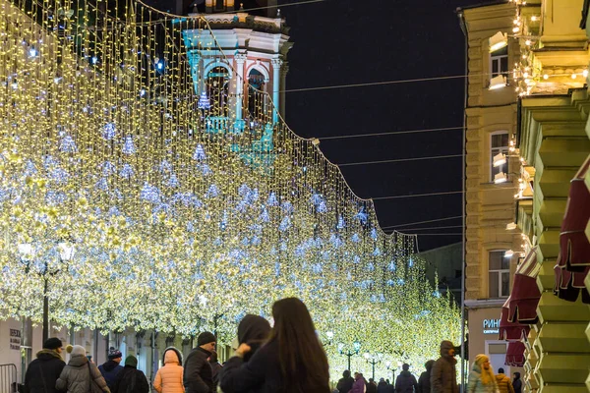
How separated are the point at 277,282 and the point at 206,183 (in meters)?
8.05

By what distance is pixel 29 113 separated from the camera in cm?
3136

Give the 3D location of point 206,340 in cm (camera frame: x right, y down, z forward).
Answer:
(-110, 179, 1648)

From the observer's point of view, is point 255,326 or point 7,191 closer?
point 255,326

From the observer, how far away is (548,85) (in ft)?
59.9

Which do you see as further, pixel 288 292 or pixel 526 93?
pixel 288 292

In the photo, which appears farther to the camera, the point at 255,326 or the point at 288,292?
the point at 288,292

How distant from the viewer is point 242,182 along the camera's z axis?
1935 inches

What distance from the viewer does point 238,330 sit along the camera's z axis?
9.66m

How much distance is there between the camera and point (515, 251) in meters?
45.5

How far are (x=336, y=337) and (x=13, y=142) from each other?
1739 inches

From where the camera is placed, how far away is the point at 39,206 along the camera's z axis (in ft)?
93.5

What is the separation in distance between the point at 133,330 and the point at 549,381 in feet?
157

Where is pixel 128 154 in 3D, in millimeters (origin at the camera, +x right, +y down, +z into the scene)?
(-5216, -1308, 41438)

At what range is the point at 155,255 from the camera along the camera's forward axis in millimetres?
41188

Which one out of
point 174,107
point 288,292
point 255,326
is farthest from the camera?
point 174,107

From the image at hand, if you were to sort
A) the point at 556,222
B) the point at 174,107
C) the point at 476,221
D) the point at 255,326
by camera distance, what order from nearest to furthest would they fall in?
the point at 255,326
the point at 556,222
the point at 476,221
the point at 174,107

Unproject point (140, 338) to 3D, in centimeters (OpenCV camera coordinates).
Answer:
(-766, 703, 6550)

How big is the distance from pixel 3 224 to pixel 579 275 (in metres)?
21.4

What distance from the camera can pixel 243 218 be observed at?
1989 inches

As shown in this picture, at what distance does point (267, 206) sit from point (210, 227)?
22.7 ft

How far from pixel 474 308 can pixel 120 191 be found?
13.4 metres

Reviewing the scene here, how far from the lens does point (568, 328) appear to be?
17828mm
